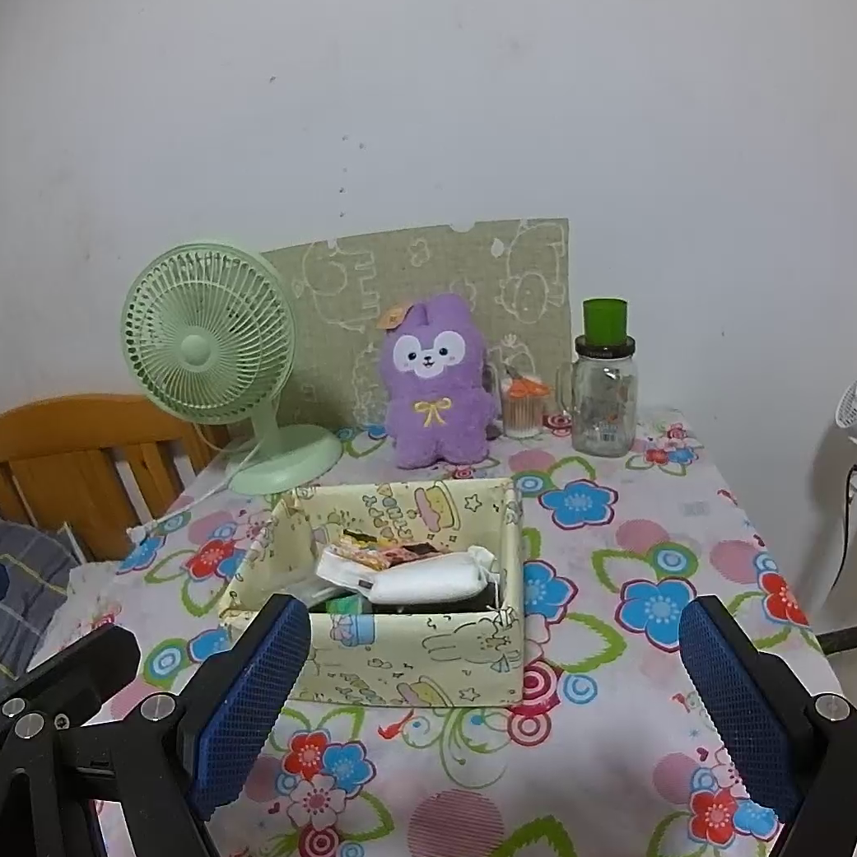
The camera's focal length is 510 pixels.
* **depth to the fabric box at column 430, row 659:** 29.1 centimetres
* **estimated width of the purple plush rabbit at column 440, row 406:** 12.3 centimetres
* **the purple plush rabbit at column 440, row 406 distance to camera:** 60.5 centimetres
